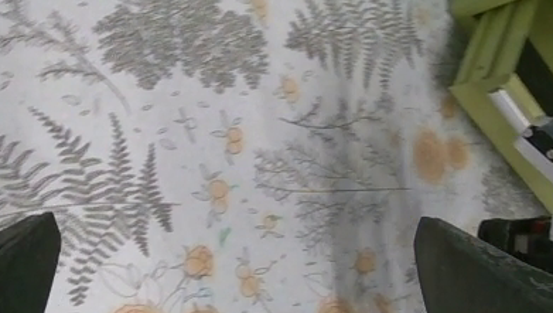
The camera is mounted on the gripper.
Camera distance of pixel (62, 129)? Use inches. 11.9 inches.
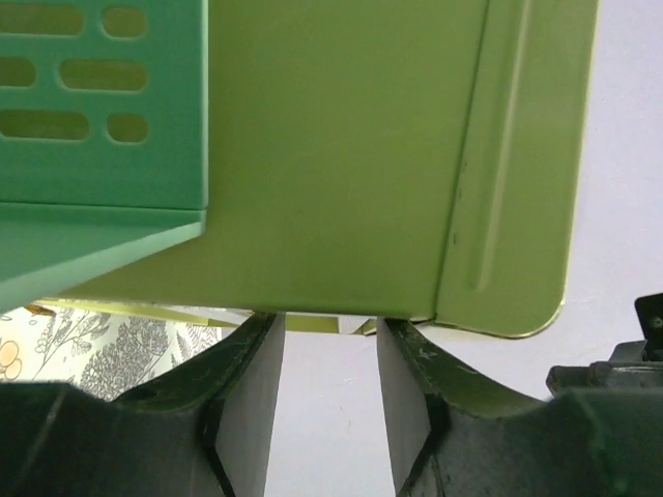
Camera distance of pixel (337, 294)? Use inches. 4.6 inches.
